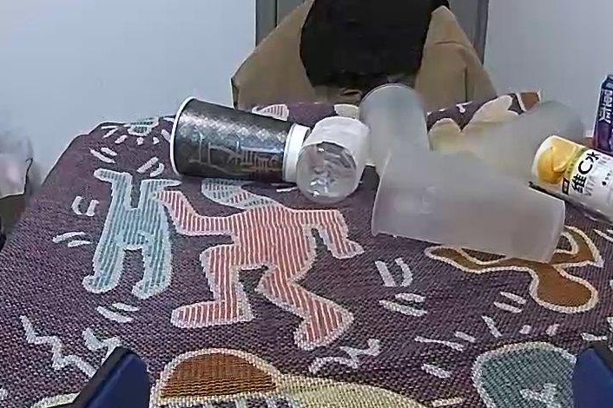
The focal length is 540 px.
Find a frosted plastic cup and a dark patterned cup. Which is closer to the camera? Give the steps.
Frosted plastic cup: pixel (468, 210), depth ≈ 43.2 cm
Dark patterned cup: pixel (233, 151), depth ≈ 53.6 cm
Depths: 43.2 < 53.6
Closer to the camera: frosted plastic cup
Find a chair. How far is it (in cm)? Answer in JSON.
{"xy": [454, 57], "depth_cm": 107.4}
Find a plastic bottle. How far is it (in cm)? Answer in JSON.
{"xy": [598, 177], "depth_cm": 50.1}
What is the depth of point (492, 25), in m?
1.969
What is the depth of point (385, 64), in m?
1.155
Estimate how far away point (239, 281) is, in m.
0.398
